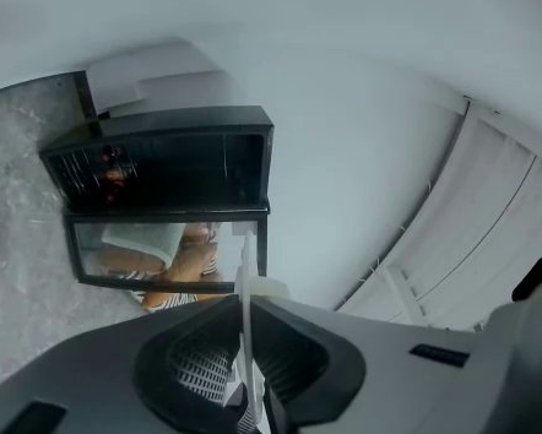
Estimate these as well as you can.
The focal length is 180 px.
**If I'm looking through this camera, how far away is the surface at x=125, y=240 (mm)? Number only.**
735

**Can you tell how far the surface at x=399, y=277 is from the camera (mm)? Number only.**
1991

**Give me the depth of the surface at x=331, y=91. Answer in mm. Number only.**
904

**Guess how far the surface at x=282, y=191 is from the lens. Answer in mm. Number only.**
1323

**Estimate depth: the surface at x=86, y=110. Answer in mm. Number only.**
630

